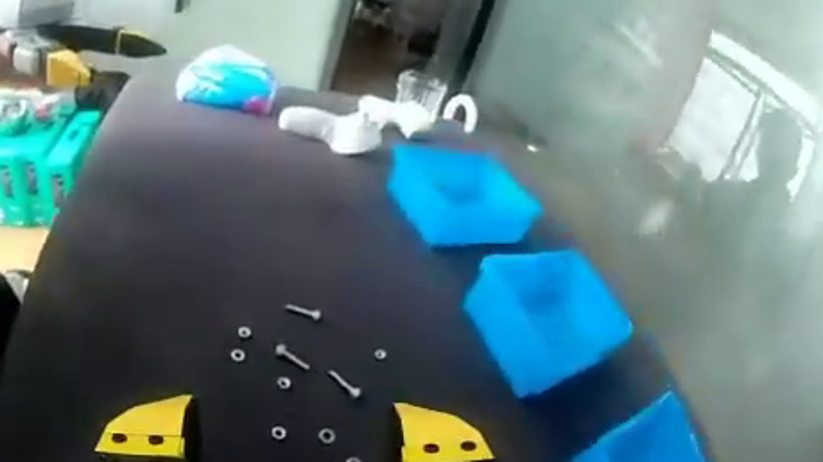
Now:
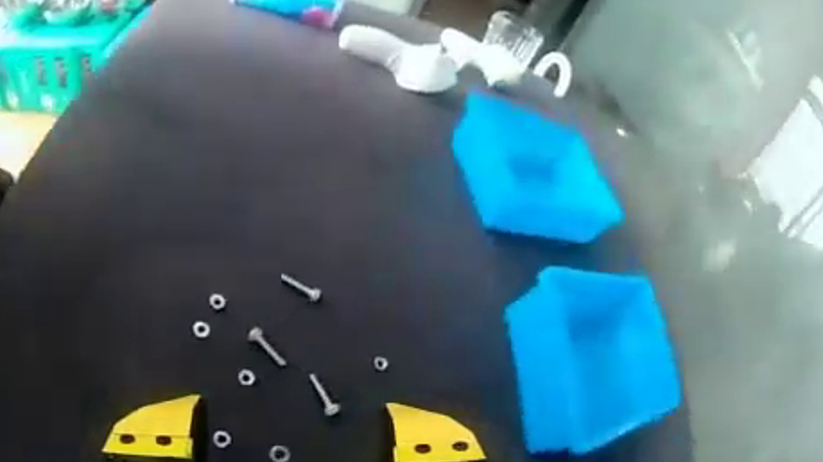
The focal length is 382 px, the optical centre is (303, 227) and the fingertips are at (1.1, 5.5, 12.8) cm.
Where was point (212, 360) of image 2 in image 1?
[252, 376]
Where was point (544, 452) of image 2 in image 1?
[528, 395]
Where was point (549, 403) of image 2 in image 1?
[522, 358]
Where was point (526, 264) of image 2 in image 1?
[469, 263]
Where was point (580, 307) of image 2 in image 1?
[523, 282]
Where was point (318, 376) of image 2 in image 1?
[336, 371]
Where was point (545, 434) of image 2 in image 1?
[526, 381]
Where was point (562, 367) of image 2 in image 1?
[523, 329]
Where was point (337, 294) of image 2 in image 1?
[332, 312]
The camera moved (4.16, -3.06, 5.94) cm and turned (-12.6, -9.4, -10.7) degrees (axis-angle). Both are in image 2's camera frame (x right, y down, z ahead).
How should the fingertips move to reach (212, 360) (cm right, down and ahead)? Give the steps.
In image 1: (252, 376)
Lens distortion: small
With the camera's turn undone = (252, 376) rotated by (12.6, 9.4, 10.7) degrees = (299, 279)
Shift in x = 299 - 212 = 87 px
Pixels from centre = 299 - 303 = -4 px
Depth = (focal length · move right - pixels from centre · move ahead) / shift = (382 · 4.16 - (-4) · 5.94) / 87 = (1589.12 - (-23.76)) / 87 = 1612.88 / 87 = 18.5 cm
Right of the camera ≈ -4.7 cm
Down from the camera ≈ 6.9 cm
From the fingertips = (right, down, depth) - fingertips = (-4.7, 6.9, 18.5) - (1.1, 5.5, 12.8) = (-5.8, 1.4, 5.7) cm
Would the fingertips close on that exact spot? no
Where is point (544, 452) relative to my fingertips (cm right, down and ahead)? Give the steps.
In image 1: (528, 395)
Lens distortion: too large to triangulate
Estimated depth ≈ 18.0 cm
Right of the camera ≈ 15.8 cm
Down from the camera ≈ 14.8 cm
From the fingertips = (right, down, depth) - fingertips = (15.8, 14.8, 18.0) - (1.1, 5.5, 12.8) = (14.7, 9.3, 5.2) cm
Would the fingertips close on that exact spot? no
